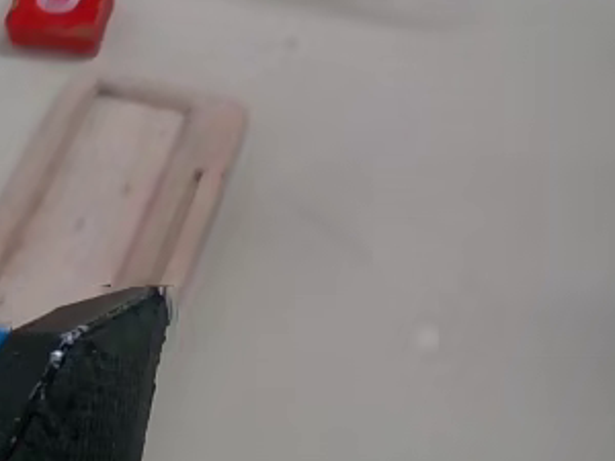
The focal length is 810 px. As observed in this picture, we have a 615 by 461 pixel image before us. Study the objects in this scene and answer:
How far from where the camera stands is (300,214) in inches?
9.49

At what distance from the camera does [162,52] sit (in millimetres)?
276

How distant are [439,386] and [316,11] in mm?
149

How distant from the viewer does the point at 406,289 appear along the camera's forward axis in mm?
228

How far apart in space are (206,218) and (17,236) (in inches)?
2.03

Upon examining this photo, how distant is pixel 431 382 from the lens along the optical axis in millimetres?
212

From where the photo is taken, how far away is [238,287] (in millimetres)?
224

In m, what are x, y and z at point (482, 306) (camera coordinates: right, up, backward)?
(0.050, -0.022, -0.227)

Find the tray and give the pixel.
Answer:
(105, 201)

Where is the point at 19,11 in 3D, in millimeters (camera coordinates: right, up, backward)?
(-94, 72, -274)

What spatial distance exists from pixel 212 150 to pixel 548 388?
0.12m

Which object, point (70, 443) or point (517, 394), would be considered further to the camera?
point (517, 394)

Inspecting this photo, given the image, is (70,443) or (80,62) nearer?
(70,443)

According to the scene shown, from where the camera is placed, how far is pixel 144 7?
28.8cm

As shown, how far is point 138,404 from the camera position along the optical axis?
0.09 metres

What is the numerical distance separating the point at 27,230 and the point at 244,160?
6.5 centimetres

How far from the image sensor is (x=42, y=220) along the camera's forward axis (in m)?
0.23

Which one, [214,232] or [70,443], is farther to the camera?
[214,232]
